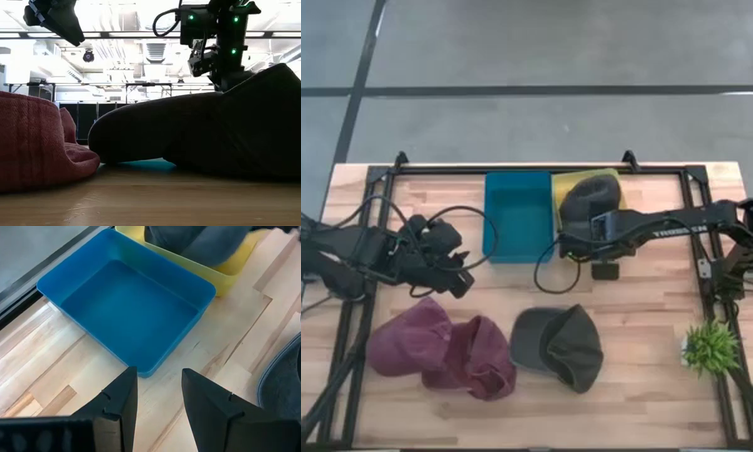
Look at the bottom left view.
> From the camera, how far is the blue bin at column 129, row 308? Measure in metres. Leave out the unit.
0.401
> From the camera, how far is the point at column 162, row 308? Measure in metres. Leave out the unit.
0.400
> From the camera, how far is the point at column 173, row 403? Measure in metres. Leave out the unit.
0.325
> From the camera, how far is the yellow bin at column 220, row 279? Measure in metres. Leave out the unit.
0.354
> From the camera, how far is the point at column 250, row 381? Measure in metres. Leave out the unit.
0.337
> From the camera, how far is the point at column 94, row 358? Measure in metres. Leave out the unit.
0.358
